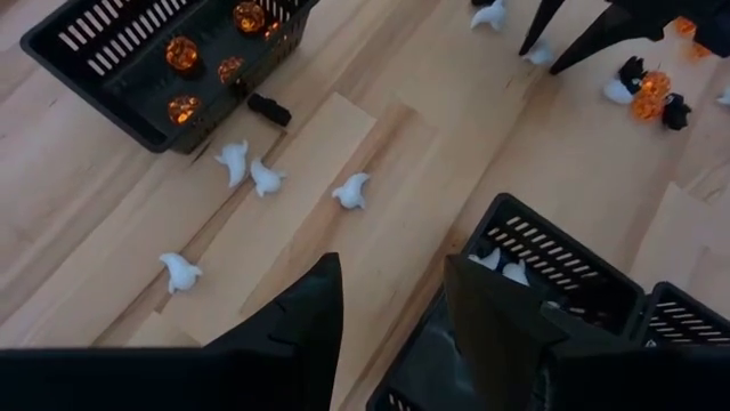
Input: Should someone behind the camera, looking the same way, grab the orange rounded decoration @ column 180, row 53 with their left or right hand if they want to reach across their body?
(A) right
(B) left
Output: A
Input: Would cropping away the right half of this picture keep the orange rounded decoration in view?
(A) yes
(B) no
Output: A
